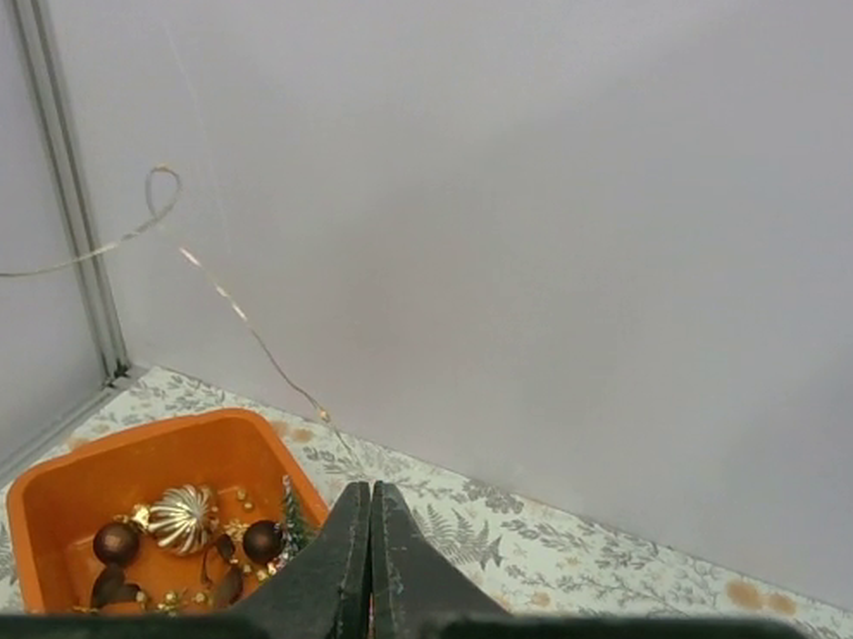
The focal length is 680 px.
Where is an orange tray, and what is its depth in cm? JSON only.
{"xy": [228, 450], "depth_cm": 80.7}
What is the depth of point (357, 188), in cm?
70.4
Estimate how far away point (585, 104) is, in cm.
56.6
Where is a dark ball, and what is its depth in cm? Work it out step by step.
Pixel: (118, 539)
Edge pixels: (93, 544), (138, 544)
Span in the image = 138 − 93 = 45 px
True span ≈ 4.6 cm
Depth = focal length × true span / span in the image = 680 × 4.6 / 45 = 69.5 cm
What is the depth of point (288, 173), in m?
0.729
